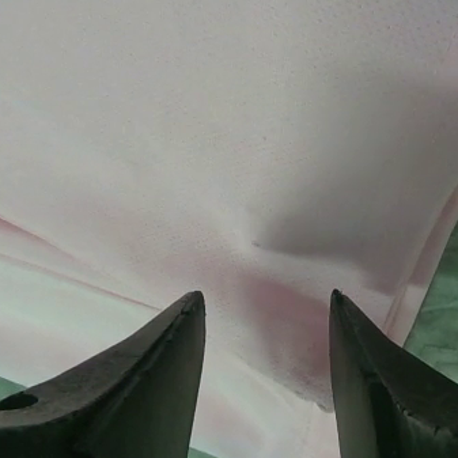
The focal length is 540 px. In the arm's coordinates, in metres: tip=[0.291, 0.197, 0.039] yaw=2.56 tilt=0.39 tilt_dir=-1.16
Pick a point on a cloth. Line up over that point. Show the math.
Cloth: pixel (105, 116)
Spot straight below the gripper: (290, 258)
Error right in the image ~ -0.059 m
Error up in the image ~ 0.038 m
Image right, in the arm's axes = (cos(yaw), sin(yaw)) = (cos(2.56), sin(2.56)) = (-0.836, 0.549)
Image up, in the arm's axes = (-sin(yaw), cos(yaw)) = (-0.549, -0.836)
Move = error right * image right + error up * image up = -0.059 * (-0.836, 0.549) + 0.038 * (-0.549, -0.836) = (0.028, -0.064) m
Goal = tip + move = (0.291, 0.197) + (0.028, -0.064) = (0.319, 0.133) m
Distance to move = sqrt(0.028**2 + (-0.064)**2) = 0.070 m
Lined up to begin with (within 0.02 m)? 0.070 >= 0.02, so no
